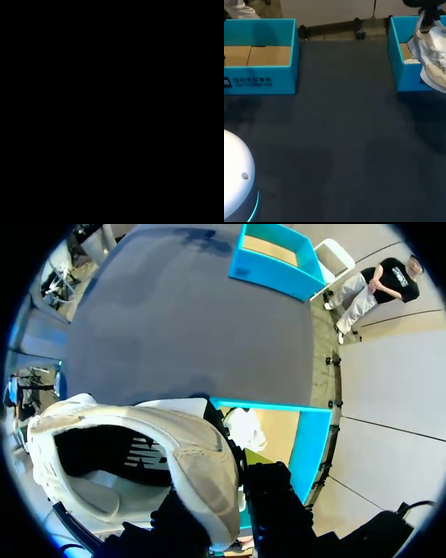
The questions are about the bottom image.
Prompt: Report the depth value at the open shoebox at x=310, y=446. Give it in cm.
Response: 37.4 cm

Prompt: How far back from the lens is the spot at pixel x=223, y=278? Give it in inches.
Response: 14.8 in

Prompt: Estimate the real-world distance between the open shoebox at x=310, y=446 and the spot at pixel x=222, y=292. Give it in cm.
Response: 54.6 cm

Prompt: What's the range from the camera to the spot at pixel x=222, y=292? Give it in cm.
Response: 37.9 cm

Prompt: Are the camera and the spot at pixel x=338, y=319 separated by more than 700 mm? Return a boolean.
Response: true

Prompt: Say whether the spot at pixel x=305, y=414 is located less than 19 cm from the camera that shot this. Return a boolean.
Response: false

